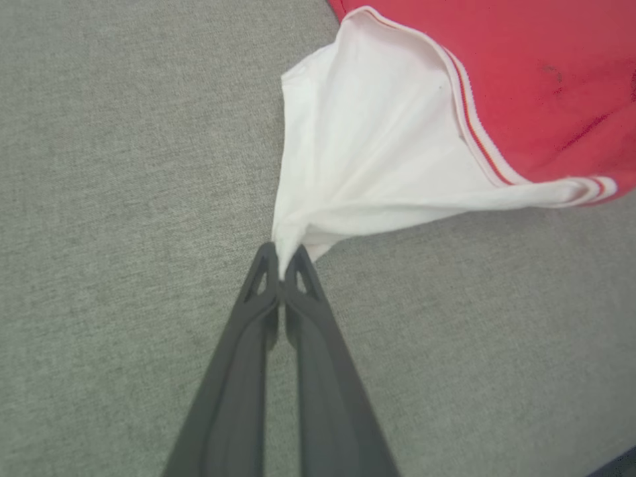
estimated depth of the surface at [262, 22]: 192 mm
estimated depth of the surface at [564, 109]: 192 mm
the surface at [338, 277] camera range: 147 mm
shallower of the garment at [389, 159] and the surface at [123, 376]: the surface at [123, 376]
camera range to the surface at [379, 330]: 145 mm
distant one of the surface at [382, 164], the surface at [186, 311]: the surface at [382, 164]
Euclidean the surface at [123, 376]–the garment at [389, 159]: 147 mm
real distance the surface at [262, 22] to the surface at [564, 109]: 187 mm
